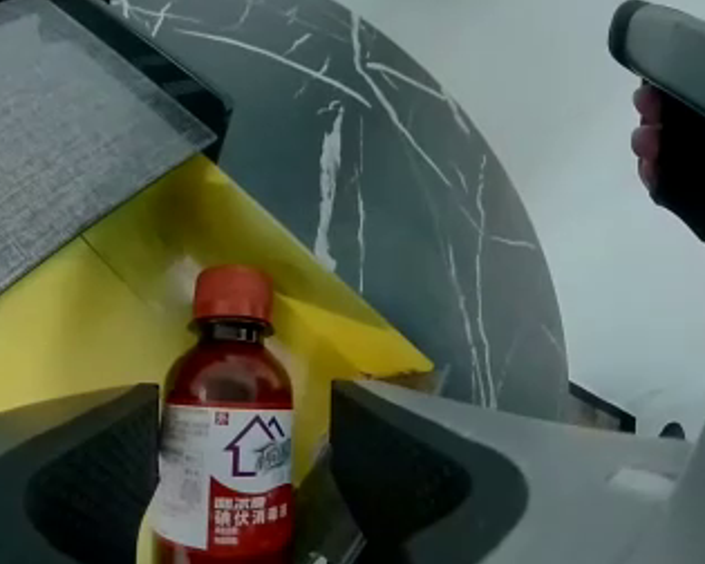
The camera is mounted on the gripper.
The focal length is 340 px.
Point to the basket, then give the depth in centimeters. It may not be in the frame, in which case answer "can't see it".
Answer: can't see it
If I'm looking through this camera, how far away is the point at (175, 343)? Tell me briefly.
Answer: The point at (175, 343) sits 13.3 centimetres from the camera.
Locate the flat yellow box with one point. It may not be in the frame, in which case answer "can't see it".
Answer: (292, 296)
